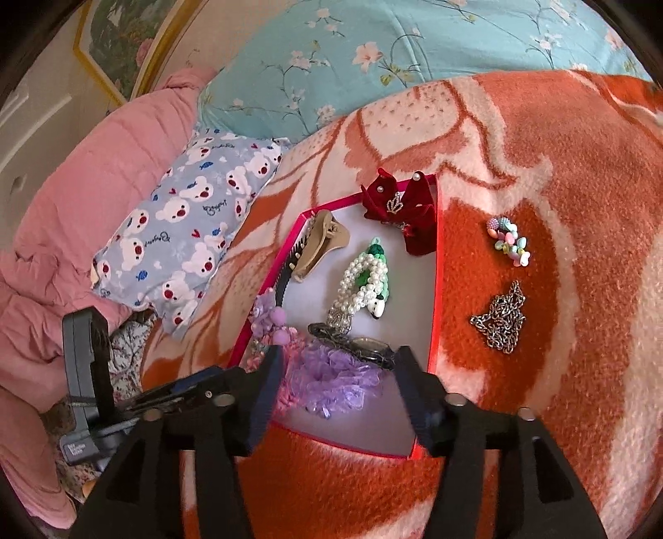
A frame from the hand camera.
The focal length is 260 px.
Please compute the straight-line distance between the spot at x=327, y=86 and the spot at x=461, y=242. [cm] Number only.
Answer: 45.3
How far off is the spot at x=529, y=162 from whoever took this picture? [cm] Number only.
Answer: 22.4
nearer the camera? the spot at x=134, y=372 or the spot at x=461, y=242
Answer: spot at x=461, y=242
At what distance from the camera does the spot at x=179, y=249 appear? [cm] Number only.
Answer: 43.5
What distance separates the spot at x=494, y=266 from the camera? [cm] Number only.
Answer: 20.2
